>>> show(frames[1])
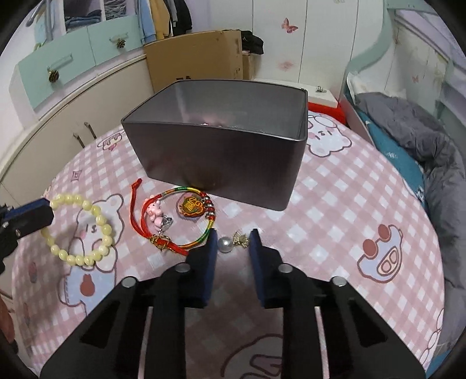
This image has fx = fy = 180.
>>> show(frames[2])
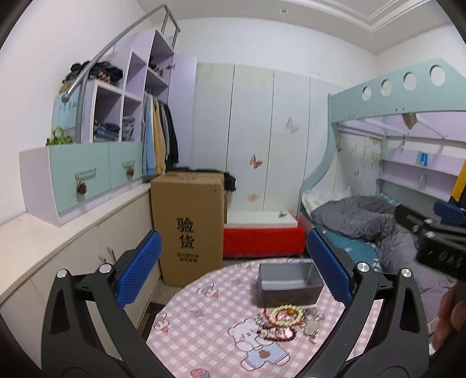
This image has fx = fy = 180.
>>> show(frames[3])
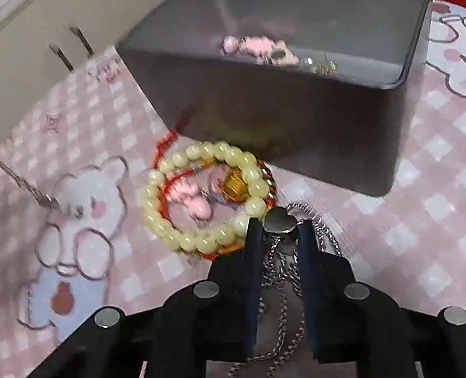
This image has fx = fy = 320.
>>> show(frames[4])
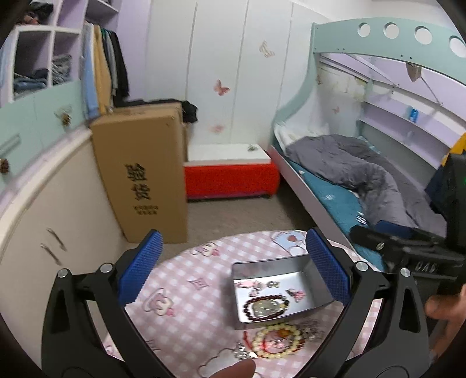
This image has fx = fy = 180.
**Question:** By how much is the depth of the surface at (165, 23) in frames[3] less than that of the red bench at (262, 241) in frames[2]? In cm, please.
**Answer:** 129.4 centimetres.

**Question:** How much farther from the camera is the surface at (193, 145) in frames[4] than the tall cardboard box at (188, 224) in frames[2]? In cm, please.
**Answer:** 45.6 centimetres.

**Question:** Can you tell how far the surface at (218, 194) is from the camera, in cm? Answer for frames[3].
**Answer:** Approx. 16.5 centimetres.

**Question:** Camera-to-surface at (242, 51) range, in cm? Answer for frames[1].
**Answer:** Approx. 90.2 centimetres.

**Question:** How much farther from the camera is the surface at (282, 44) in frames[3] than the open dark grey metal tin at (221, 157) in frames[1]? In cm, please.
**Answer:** 8.8 centimetres.

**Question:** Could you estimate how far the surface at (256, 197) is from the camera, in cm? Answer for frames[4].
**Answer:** Approx. 159.0 centimetres.

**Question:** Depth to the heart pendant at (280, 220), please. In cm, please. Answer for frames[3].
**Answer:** Approx. 12.2 centimetres.

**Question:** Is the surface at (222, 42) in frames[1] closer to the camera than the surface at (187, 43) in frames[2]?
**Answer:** Yes.

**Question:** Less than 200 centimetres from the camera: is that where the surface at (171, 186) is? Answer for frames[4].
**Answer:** Yes.

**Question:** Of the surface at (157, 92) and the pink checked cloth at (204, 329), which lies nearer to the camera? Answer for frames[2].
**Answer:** The pink checked cloth at (204, 329).

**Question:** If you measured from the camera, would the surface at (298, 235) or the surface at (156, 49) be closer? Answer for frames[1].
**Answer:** The surface at (298, 235).

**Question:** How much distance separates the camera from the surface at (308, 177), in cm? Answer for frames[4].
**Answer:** Approx. 114.5 centimetres.

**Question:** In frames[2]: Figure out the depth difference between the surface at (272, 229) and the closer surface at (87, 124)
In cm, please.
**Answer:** Approx. 90.9 centimetres.

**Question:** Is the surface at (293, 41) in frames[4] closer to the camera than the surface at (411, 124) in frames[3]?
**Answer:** No.

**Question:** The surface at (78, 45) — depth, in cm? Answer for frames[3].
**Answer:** Approx. 66.4 centimetres.

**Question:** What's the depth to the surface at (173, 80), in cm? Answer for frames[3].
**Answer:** Approx. 14.5 centimetres.

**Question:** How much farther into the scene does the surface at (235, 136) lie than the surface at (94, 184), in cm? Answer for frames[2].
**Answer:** Approx. 102.0 centimetres.

